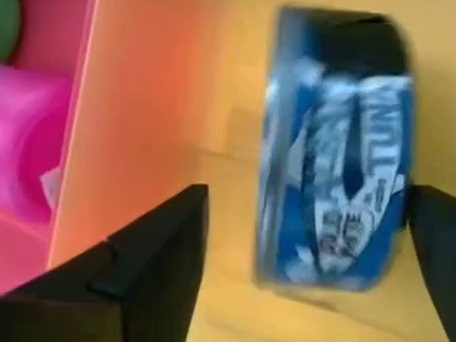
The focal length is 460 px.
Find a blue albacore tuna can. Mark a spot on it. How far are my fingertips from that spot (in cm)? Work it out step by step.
Where the fingertips would meet: at (313, 203), depth ~ 10.9 cm
Blue albacore tuna can: at (340, 113), depth ~ 11.2 cm
Ahead = object depth - fingertip depth = 11.2 - 10.9 = 0.3 cm
Right of the fingertips ~ 0.7 cm
Down from the fingertips ~ -2.1 cm
Straight-line distance = sqrt(ahead**2 + right**2 + down**2) = sqrt(0.3**2 + 0.7**2 + (-2.1)**2) = 2.2 cm
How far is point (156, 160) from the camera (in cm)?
21.2
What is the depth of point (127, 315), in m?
0.061
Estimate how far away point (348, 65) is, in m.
0.115
